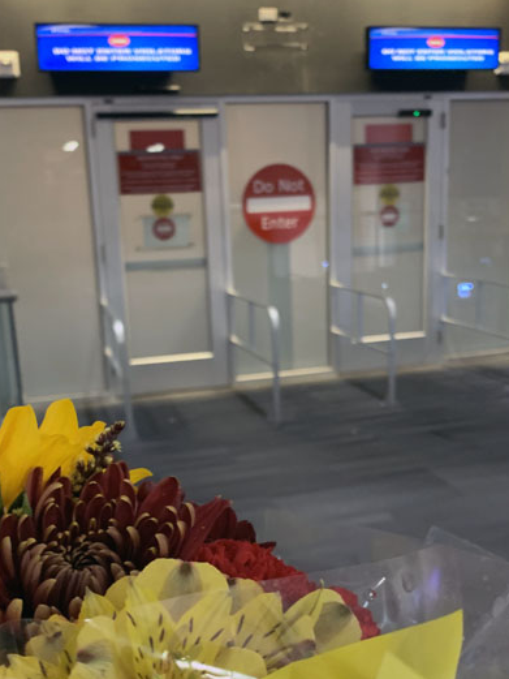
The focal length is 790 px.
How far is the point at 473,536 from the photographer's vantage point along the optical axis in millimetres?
3368

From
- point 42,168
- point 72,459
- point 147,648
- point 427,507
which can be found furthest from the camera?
point 42,168

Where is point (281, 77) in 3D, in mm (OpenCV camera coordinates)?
(192, -1862, 5761)

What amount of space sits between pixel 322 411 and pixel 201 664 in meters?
4.82

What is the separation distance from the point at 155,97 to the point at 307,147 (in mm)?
1189

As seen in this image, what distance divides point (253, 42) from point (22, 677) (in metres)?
5.63

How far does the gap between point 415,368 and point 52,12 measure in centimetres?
374

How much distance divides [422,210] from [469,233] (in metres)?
0.46

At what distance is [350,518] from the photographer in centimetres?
354

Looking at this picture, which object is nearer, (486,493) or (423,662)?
(423,662)

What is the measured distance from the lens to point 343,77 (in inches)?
232

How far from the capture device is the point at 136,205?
563 cm

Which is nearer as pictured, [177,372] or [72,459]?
[72,459]

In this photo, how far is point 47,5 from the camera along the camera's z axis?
5.21 meters

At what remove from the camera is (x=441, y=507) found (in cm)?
368

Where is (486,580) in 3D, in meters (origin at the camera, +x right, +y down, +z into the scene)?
(0.20, 0.21, 0.68)

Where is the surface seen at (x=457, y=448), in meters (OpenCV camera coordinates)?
(1.16, 0.63, 4.50)

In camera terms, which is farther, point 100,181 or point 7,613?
point 100,181

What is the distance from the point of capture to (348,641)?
548 millimetres

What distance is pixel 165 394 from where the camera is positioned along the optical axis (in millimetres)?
5851

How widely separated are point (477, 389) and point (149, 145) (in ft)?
9.62

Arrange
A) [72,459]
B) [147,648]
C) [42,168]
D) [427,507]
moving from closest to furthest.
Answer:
1. [147,648]
2. [72,459]
3. [427,507]
4. [42,168]

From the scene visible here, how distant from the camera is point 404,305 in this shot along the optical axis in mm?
6425
